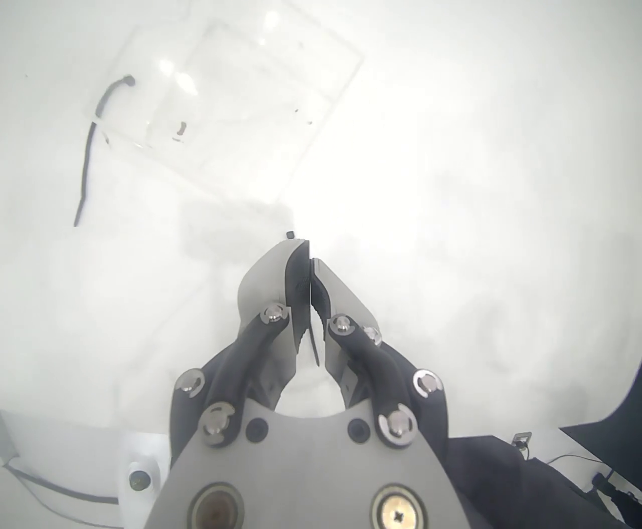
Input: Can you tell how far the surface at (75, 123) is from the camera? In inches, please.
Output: I'd say 5.1 in.
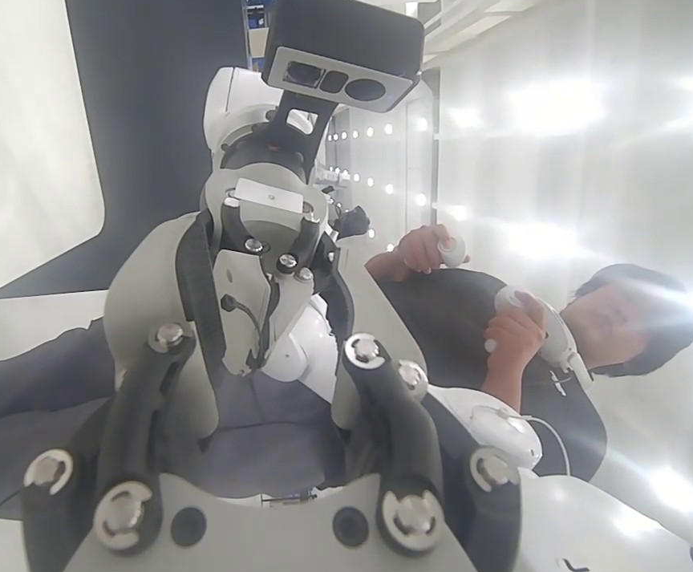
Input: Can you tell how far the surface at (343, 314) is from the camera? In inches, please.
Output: I'd say 4.8 in.
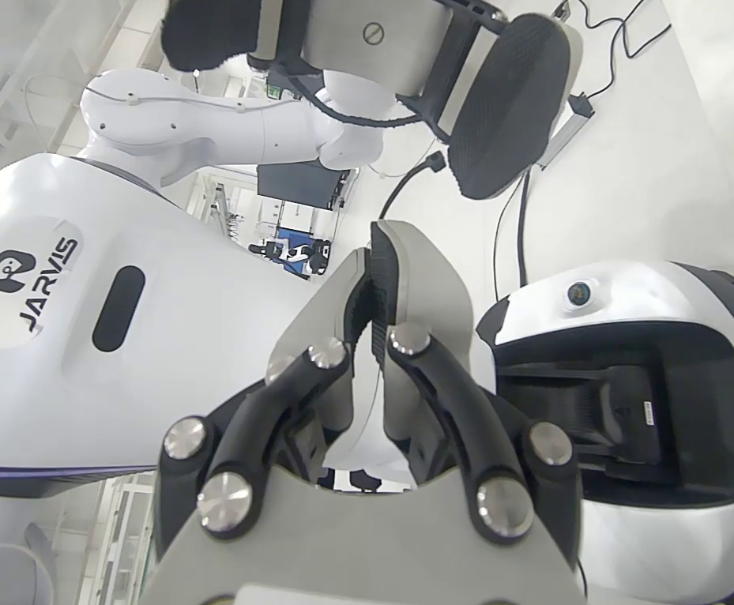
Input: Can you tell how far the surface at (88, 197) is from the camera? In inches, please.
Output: I'd say 11.9 in.
